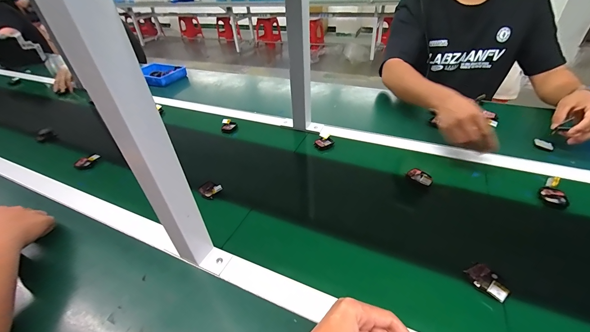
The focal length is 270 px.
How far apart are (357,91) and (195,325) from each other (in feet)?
2.66

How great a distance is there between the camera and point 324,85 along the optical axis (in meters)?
0.97

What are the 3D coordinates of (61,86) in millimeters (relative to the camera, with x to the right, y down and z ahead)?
(-920, -316, 1033)

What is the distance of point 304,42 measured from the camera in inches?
23.48

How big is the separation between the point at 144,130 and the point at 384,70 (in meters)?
0.72

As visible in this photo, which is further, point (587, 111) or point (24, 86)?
point (24, 86)

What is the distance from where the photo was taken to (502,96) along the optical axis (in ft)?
3.96

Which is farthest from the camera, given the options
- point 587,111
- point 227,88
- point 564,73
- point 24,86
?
point 24,86

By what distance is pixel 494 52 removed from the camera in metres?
0.80

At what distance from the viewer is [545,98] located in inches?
29.98

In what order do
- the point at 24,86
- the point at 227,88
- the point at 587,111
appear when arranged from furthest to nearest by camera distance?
1. the point at 24,86
2. the point at 227,88
3. the point at 587,111

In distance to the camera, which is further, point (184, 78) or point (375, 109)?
point (184, 78)

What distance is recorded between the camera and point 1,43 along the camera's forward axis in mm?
1283

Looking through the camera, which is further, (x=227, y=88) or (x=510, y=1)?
(x=227, y=88)

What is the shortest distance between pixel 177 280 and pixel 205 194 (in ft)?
0.61

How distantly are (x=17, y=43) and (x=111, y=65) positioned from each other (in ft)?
5.34

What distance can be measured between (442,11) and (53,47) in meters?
1.87

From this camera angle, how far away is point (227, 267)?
0.42 meters

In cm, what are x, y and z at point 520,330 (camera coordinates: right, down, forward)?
(28.2, 20.6, 34.1)

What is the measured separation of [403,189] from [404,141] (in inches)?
14.10

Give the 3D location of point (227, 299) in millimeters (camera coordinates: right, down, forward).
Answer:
(-97, 190, 380)

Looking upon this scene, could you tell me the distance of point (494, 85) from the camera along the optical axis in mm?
869

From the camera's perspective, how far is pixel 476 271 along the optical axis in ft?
1.26
